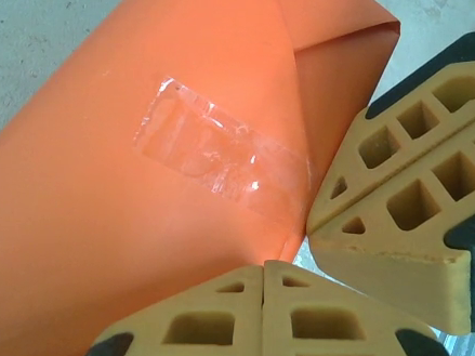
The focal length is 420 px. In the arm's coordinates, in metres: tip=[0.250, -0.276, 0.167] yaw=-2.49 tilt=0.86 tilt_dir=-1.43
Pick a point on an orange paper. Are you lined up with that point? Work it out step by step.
Orange paper: at (83, 219)
Going straight down, the gripper lands at: (117, 255)
Gap right in the picture ≈ -0.039 m
Gap up in the picture ≈ 0.012 m
Picture right, in the arm's axes = (cos(yaw), sin(yaw)) = (cos(-2.49), sin(-2.49)) = (-0.795, -0.606)
Picture up, in the arm's axes = (-sin(yaw), cos(yaw)) = (0.606, -0.795)
Move = gap right × picture right + gap up × picture up = -0.039 × (-0.795, -0.606) + 0.012 × (0.606, -0.795) = (0.038, 0.014) m
Target = tip + move = (0.250, -0.276) + (0.038, 0.014) = (0.288, -0.262) m
Distance to move = √(0.038² + 0.014²) = 0.040 m
Lined up (within 0.02 m)? 0.040 ≥ 0.02, so no
